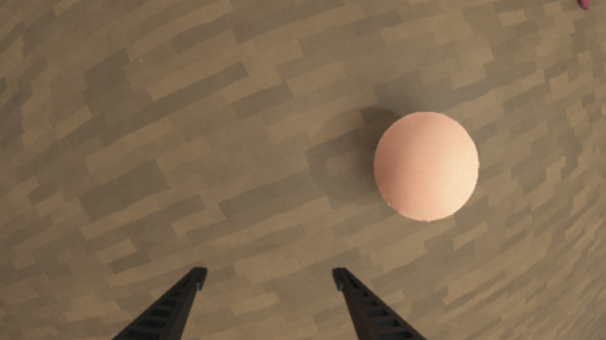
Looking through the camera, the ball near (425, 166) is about 12.3 cm away.
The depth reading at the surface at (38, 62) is 13.4 cm.
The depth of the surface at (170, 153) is 16.0 cm.
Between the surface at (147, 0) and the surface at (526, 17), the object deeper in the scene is the surface at (526, 17).
